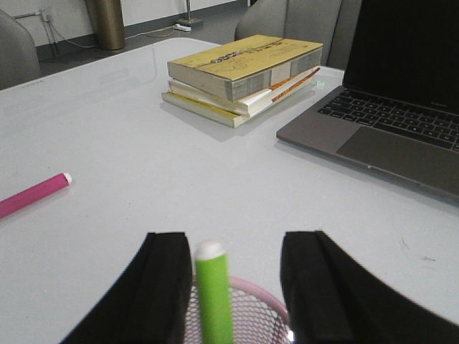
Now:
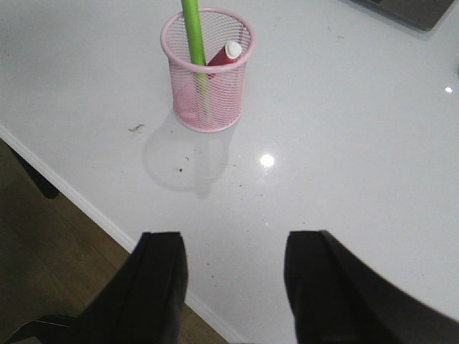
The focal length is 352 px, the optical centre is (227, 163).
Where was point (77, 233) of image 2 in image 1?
out of view
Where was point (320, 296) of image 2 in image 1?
on the gripper
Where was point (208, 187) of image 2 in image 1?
out of view
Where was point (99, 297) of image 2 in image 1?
on the gripper
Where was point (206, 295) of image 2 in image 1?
out of view
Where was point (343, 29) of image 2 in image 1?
[426, 244]
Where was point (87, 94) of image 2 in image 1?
out of view
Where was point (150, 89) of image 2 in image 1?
out of view
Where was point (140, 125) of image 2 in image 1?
out of view
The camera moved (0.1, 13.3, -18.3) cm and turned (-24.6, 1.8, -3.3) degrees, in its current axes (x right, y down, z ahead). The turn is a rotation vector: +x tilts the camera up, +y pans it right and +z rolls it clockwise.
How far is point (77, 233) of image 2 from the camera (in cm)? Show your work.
Match in image 1: out of view, so can't triangulate
Depth by eye ≈ 115.7 cm
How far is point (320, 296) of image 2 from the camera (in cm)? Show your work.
Match in image 1: it moves with the camera, so can't triangulate
Depth by eye ≈ 8.5 cm
